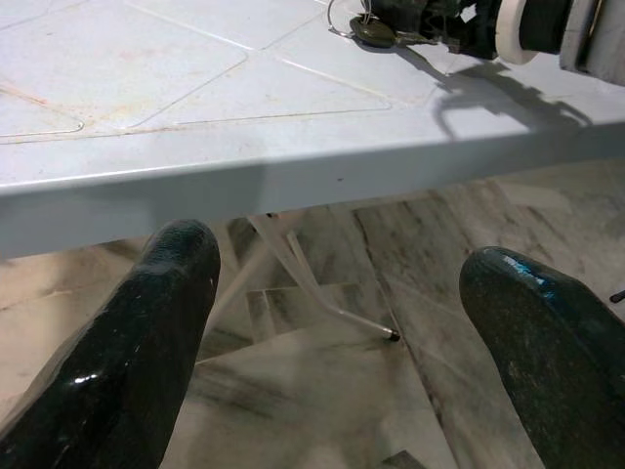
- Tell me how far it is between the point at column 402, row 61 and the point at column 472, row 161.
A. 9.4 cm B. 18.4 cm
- A
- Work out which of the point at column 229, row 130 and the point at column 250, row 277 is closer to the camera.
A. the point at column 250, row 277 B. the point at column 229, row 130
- B
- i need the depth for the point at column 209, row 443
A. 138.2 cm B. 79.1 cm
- B
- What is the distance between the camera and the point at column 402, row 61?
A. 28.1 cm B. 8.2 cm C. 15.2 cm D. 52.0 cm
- A
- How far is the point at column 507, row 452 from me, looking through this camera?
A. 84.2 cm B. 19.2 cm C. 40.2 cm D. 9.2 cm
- A
